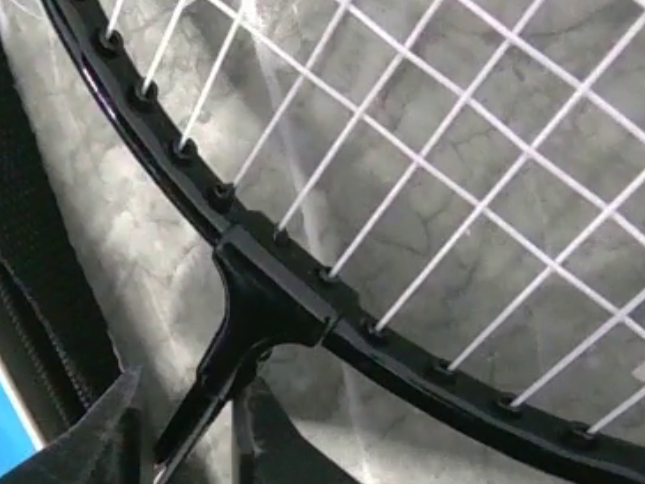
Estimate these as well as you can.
Q: Could you estimate how much farther the point at [181, 274] is from the camera than the point at [622, 96]? Roughly is fine. Tell me briefly.
A: 51 millimetres behind.
Q: Estimate the distance that separates the point at [27, 377] and the point at [181, 274]. Roughly is fine. Tell me briefly.
A: ~52 millimetres
Q: The point at [27, 377] or the point at [497, 310], which one's closer? Answer in a sentence.
A: The nearer one is the point at [497, 310].
Q: How much distance separates the camera from the point at [493, 149]? Roughly is fine. Tell me briefly.
A: About 107 millimetres.
